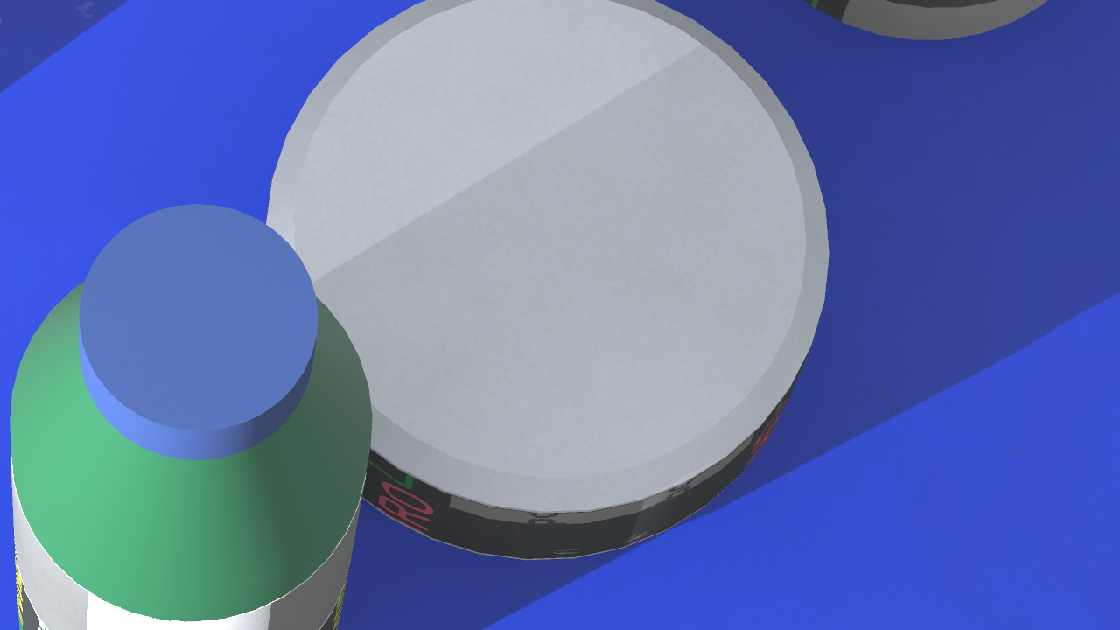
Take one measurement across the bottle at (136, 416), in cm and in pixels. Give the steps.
Actual span ≈ 4.8 cm
Edges: (10, 416), (372, 416)
Apparent span = 372 - 10 = 362 px
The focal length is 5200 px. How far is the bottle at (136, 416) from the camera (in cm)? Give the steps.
Distance = focal length · actual span / apparent span = 5200 · 4.8 / 362 = 69.0 cm
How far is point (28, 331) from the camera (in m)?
0.802
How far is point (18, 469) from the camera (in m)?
0.691
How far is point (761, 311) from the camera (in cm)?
77.7
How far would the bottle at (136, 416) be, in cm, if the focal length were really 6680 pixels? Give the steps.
Distance = focal length · actual span / apparent span = 6680 · 4.8 / 362 = 88.6 cm
